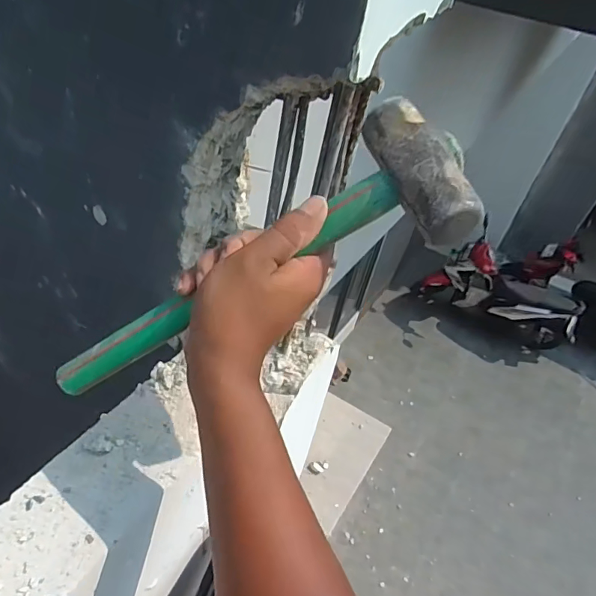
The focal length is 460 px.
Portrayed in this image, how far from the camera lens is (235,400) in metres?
0.28

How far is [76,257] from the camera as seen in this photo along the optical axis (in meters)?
0.55

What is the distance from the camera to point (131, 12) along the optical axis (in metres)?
0.34

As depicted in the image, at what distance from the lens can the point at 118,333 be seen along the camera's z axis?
1.083ft

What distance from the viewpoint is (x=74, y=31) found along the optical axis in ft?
1.24

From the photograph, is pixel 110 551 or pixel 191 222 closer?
pixel 110 551

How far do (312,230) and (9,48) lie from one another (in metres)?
0.35

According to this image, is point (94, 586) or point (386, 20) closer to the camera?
point (386, 20)

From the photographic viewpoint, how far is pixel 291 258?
0.30 metres

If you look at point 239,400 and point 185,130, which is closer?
point 239,400

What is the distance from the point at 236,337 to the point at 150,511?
0.691ft

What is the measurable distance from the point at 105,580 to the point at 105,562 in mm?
26

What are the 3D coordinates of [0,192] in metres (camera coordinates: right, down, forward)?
(-0.361, -0.124, 0.546)

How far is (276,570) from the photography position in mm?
263

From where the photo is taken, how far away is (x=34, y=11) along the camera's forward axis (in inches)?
15.32

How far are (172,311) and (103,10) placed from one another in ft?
0.74

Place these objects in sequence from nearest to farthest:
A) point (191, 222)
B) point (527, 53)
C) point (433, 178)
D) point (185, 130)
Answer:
1. point (433, 178)
2. point (185, 130)
3. point (191, 222)
4. point (527, 53)

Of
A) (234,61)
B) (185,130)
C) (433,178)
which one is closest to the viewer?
(433,178)

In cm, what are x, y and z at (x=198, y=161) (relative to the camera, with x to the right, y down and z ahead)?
(-8.2, -10.6, 38.5)

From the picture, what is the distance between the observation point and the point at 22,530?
0.33 m

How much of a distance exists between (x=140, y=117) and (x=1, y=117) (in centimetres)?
20.0

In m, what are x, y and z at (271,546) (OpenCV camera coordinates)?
(-0.017, 0.154, 0.267)

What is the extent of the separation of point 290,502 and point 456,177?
0.22 m
